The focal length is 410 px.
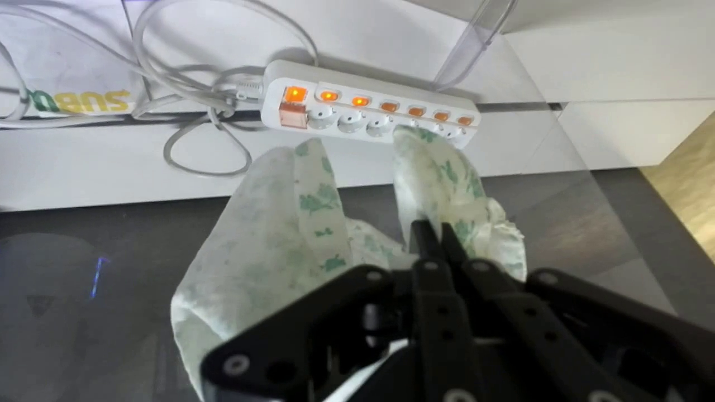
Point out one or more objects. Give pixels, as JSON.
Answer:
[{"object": "cloth", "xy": [262, 234]}]

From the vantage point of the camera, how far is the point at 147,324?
1.913ft

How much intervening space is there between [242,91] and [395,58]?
0.197 m

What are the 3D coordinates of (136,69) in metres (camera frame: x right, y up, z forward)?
(-0.242, 0.145, 0.444)

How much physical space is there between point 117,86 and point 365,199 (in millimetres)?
420

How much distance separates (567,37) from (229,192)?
0.552 meters

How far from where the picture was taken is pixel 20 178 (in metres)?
0.555

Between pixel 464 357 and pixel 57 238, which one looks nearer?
pixel 464 357

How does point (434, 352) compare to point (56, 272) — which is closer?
point (434, 352)

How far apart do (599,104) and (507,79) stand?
22.4 cm

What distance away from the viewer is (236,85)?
0.499 meters

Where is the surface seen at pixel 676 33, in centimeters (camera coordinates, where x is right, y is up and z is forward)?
(46.9, 25.2, 60.8)

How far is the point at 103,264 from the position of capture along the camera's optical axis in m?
0.614

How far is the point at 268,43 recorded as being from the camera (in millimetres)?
472

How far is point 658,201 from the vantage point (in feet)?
3.013

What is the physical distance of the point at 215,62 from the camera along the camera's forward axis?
0.477 m

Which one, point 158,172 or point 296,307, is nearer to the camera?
point 296,307

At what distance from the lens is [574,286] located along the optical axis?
116 mm
